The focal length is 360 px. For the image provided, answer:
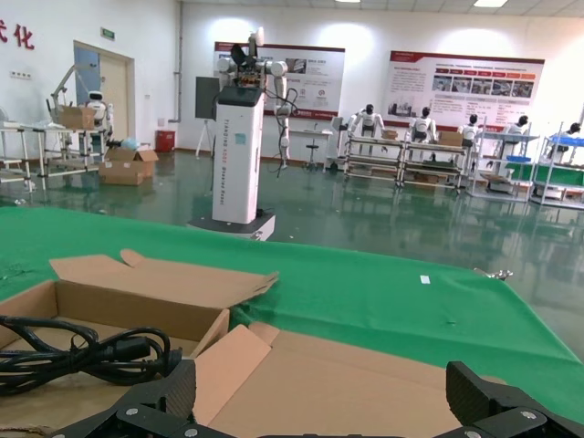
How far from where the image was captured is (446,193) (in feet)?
17.861

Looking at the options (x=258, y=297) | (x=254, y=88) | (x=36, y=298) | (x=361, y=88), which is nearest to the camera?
(x=36, y=298)

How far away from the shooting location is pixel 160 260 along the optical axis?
695 millimetres

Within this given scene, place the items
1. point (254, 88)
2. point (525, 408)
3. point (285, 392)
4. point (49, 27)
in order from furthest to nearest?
point (49, 27) → point (254, 88) → point (285, 392) → point (525, 408)

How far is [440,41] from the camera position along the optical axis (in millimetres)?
5838

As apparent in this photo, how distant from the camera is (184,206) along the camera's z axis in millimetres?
4018

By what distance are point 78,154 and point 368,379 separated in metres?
5.829

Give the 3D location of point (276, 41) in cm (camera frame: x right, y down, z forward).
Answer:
(-32.1, -320.8, 635.1)

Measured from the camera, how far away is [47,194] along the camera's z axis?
4042 mm

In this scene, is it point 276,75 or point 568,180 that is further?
point 568,180

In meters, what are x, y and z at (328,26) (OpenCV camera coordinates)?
(0.589, -3.360, 6.142)

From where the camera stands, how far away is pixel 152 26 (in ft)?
20.920

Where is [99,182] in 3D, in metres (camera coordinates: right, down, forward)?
(-2.598, -0.511, 4.755)

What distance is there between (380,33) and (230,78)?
4450 mm

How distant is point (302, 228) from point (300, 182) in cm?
200.9

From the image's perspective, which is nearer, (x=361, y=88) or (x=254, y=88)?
(x=254, y=88)

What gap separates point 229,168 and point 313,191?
2.572 metres

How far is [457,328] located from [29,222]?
0.936 meters

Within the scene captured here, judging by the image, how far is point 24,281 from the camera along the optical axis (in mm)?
575

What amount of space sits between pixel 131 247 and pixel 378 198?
14.550 ft

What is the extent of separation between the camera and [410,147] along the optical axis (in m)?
5.613

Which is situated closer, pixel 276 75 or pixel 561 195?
pixel 276 75

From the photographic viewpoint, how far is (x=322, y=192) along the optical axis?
195.37 inches
